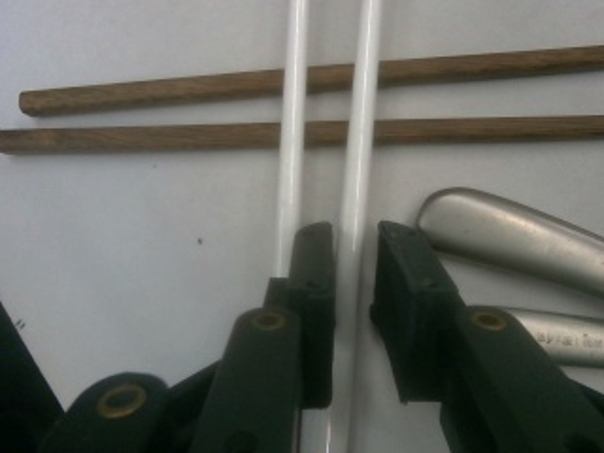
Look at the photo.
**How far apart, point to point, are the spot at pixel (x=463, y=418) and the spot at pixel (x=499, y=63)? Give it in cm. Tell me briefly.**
Around 9.2 centimeters, point to point.

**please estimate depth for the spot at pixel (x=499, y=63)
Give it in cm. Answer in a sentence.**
It's 10.9 centimeters away.

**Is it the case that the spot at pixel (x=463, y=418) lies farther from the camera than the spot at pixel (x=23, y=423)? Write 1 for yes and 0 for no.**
0

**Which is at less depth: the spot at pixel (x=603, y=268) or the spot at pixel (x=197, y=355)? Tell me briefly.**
The spot at pixel (x=603, y=268).

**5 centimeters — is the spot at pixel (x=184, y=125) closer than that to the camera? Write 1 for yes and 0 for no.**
0

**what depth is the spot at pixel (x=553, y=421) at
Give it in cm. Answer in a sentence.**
It's roughly 4.6 centimeters from the lens.

